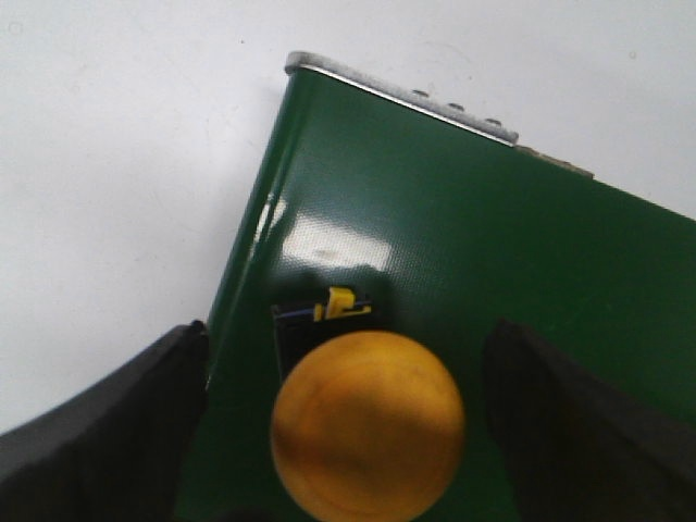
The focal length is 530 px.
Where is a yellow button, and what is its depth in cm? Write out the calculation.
Pixel: (369, 425)
Edges: (271, 426), (464, 426)
Apparent span = 464 - 271 = 193 px
Actual span ≈ 4.7 cm
Depth = focal length * actual span / apparent span = 530 * 4.7 / 193 = 12.9 cm
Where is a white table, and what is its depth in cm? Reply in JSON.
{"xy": [108, 164], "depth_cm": 22.9}
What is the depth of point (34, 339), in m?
0.226
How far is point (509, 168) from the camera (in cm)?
18.6
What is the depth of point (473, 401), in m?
0.185
